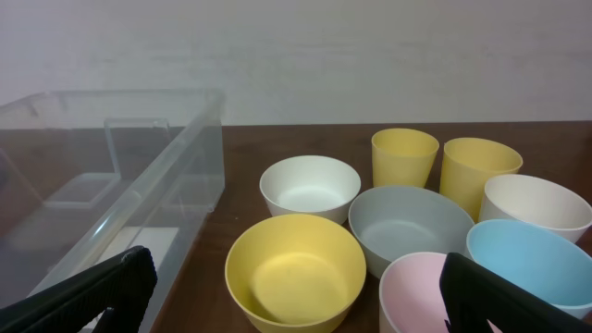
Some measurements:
[request] If only the right half of the picture were blacked out, would the white cup seen at (x=523, y=198) be mostly blacked out too?
[reply] Yes
[request] If this image were displayed normally, would the light blue cup seen at (x=516, y=249) show up on the right or left half?
[reply] Right
[request] Pushing the light blue cup seen at (x=516, y=249) leftward: does that bring it nearer the image centre?
[reply] Yes
[request] Where would you grab the white cup seen at (x=523, y=198), its left or right side, to pull it out toward the nearest side edge of the image?
[reply] Right
